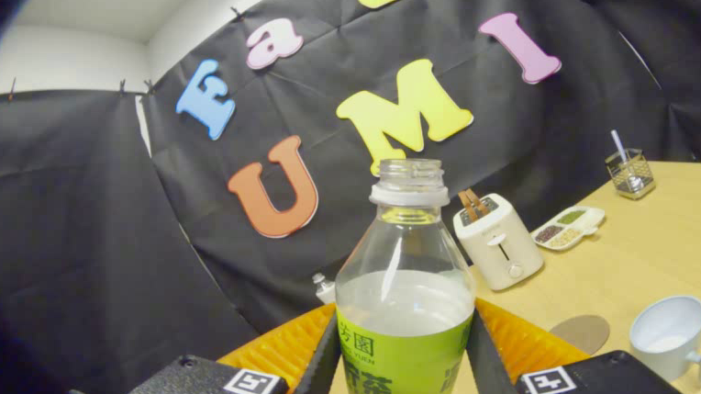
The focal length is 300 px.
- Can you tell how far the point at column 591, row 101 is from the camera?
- Looks like 64.9 cm.
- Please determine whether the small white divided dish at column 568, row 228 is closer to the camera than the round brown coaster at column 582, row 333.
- no
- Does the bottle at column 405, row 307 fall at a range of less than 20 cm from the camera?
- yes
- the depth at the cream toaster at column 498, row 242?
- Roughly 48.9 cm.
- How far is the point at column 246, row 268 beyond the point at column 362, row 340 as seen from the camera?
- Around 85.5 cm deeper.
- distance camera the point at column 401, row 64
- The point at column 401, row 64 sits about 84.7 cm away.
